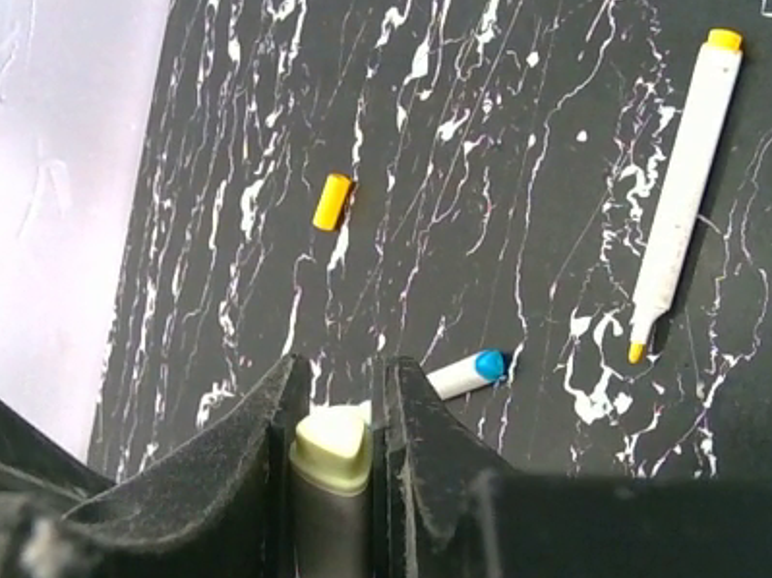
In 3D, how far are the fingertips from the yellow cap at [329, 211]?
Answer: About 282 mm.
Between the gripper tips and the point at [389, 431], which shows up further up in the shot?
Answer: The gripper tips.
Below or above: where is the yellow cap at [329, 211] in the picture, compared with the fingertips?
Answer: Above.
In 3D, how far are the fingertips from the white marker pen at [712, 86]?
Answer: About 169 mm.
